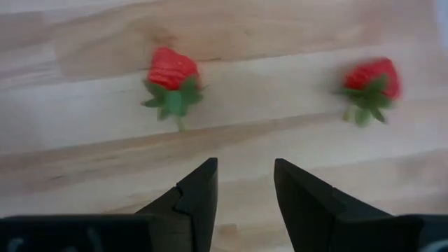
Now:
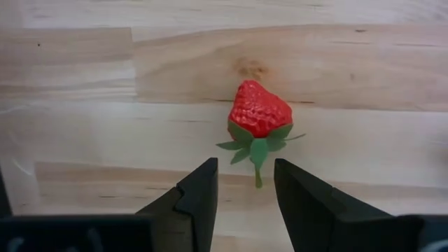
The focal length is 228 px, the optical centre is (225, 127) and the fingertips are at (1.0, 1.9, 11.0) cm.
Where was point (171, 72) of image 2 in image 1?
[91, 50]
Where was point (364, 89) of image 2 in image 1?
[256, 42]
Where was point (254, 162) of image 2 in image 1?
[173, 111]
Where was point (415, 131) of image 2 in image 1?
[302, 70]
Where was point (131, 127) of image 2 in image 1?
[66, 107]
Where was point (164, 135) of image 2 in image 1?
[99, 109]
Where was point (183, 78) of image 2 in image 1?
[104, 53]
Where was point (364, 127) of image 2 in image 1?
[263, 73]
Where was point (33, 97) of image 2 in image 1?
out of view
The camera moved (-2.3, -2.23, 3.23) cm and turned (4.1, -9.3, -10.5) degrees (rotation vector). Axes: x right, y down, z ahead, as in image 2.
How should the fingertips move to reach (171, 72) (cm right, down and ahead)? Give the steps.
Same point in image 1: (91, 50)
Lens distortion: small
With the camera's turn undone = (91, 50) rotated by (-4.1, 9.3, 10.5) degrees = (152, 55)
Shift in x = 152 - 171 = -19 px
Pixels from centre = 152 - 225 = -73 px
Depth = (focal length × move right - pixels from centre × move ahead) / shift = (228 × (-2.3) - (-73) × 3.23) / (-19) = (-524.4 - (-235.79)) / (-19) = -288.61 / (-19) = 15.2 cm
Right of the camera = (x - centre x) × depth / focal length = (171 - 225) × 15.2 / 228 = -3.6 cm
Down from the camera = (y - centre y) × depth / focal length = (72 - 127) × 15.2 / 228 = -3.7 cm
From the fingertips = (right, down, depth) - fingertips = (-3.6, -3.7, 15.2) - (1.0, 1.9, 11.0) = (-4.6, -5.6, 4.2) cm
If I closed now, would that point be between the fingertips? no
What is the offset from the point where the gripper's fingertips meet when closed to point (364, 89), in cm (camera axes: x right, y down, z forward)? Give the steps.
Same point in image 1: (256, 42)
Lens distortion: small
With the camera's turn undone = (256, 42) rotated by (-4.1, 9.3, 10.5) degrees = (308, 68)
Shift in x = 308 - 364 = -56 px
Pixels from centre = 308 - 225 = 83 px
Depth = (focal length × move right - pixels from centre × move ahead) / shift = (228 × (-2.3) - 83 × 3.23) / (-56) = (-524.4 - 268.09) / (-56) = -792.49 / (-56) = 14.2 cm
Right of the camera = (x - centre x) × depth / focal length = (364 - 225) × 14.2 / 228 = 8.7 cm
Down from the camera = (y - centre y) × depth / focal length = (89 - 127) × 14.2 / 228 = -2.4 cm
From the fingertips = (right, down, depth) - fingertips = (8.7, -2.4, 14.2) - (1.0, 1.9, 11.0) = (7.7, -4.3, 3.2) cm
If I closed now, would that point be between the fingertips? no
